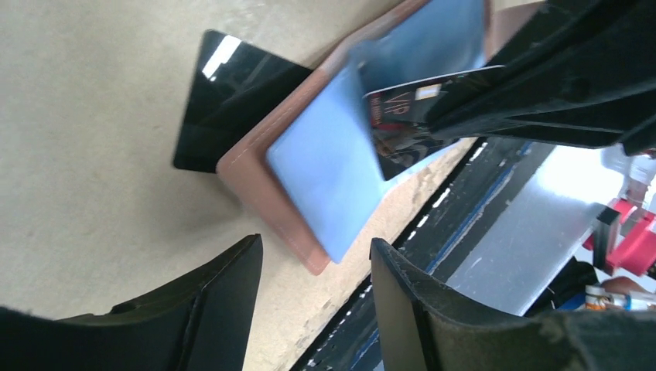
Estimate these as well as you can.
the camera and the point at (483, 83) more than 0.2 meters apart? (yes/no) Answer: No.
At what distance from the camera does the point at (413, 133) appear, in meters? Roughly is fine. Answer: 0.18 meters.
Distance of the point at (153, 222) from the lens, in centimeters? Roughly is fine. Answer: 14 centimeters.
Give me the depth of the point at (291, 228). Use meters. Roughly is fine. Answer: 0.16 meters.
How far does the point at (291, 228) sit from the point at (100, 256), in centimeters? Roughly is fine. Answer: 8 centimeters.
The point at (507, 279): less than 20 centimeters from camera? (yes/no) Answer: No.
